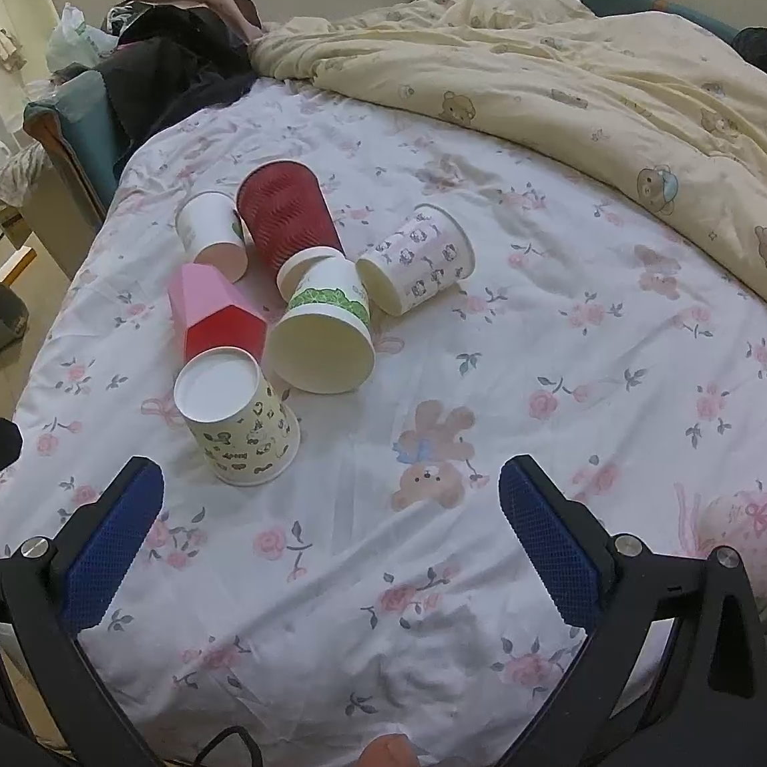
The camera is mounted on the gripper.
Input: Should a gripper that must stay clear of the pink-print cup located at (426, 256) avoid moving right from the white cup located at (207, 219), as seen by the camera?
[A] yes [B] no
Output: A
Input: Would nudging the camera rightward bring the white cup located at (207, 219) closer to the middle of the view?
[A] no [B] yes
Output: A
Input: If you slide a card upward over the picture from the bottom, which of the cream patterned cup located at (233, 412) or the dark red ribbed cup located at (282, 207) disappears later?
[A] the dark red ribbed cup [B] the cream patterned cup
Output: A
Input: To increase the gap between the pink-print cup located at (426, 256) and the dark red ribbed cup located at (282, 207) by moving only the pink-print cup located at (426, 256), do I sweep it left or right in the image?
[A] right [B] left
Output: A
